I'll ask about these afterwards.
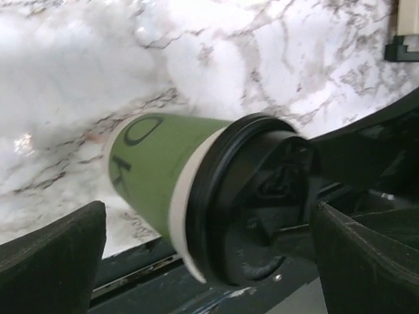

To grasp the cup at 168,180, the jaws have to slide left.
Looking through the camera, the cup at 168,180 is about 17 cm away.
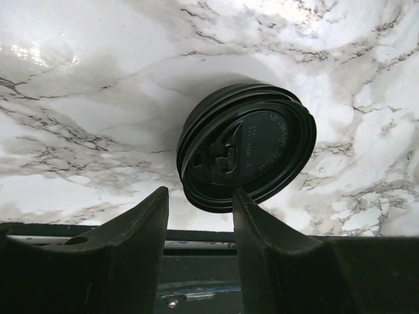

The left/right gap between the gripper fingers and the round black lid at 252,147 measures 3 cm to the right.
